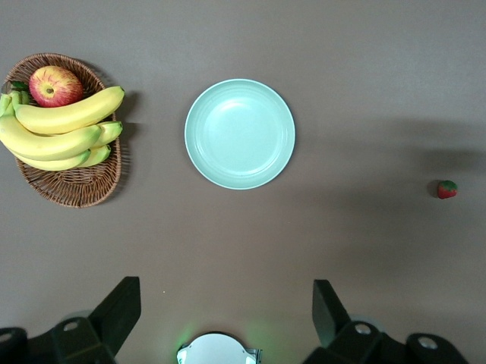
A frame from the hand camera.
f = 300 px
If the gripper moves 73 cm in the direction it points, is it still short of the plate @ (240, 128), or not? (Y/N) N.
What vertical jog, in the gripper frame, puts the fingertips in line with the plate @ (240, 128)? 13.3 cm up.
